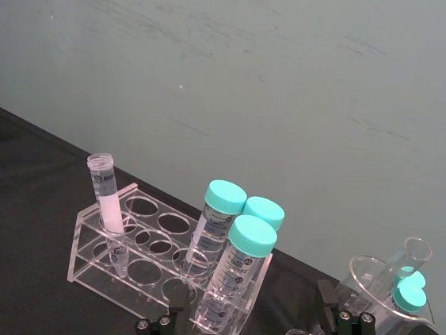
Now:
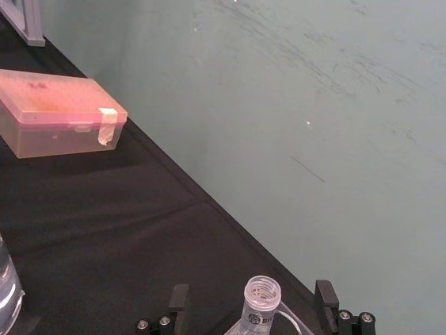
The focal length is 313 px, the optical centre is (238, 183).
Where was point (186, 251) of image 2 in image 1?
[72, 195]
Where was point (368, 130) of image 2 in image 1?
[230, 82]
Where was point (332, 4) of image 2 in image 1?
out of view
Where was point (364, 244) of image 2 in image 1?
[252, 179]
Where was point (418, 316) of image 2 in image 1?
[305, 224]
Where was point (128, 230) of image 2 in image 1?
[12, 188]
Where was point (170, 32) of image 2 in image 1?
[26, 23]
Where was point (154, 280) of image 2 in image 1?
[44, 218]
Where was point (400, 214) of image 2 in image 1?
[271, 146]
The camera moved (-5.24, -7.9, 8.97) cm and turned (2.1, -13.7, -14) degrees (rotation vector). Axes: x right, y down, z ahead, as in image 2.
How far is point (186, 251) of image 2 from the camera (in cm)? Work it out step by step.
Match in image 1: (72, 195)
Lens distortion: small
Corrected for the turn = (72, 195) rotated by (-2.1, 13.7, 14) degrees = (158, 177)
Shift in y = 177 − 251 = -74 px
Pixels from centre = 177 − 183 = -6 px
Depth = (focal length × move down − pixels from centre × move ahead) / shift = (313 × (-7.9) − (-6) × 8.97) / (-74) = (-2472.7 − (-53.82)) / (-74) = -2418.88 / (-74) = 32.7 cm
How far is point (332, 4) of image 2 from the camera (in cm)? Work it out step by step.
Match in image 1: out of view, so can't triangulate
Estimated depth ≈ 59.6 cm
